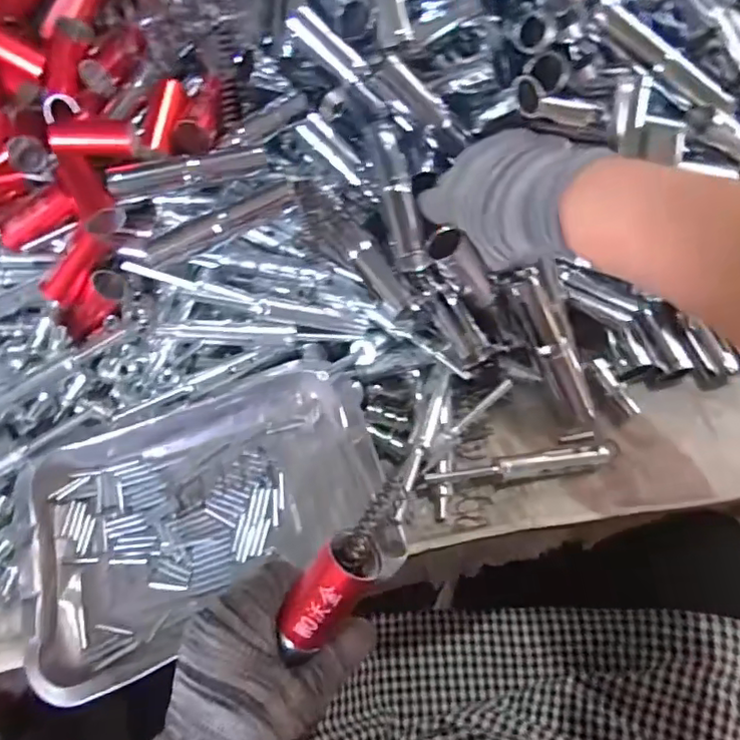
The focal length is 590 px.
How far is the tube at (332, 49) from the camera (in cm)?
46.5
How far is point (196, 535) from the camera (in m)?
0.394
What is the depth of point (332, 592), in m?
0.271
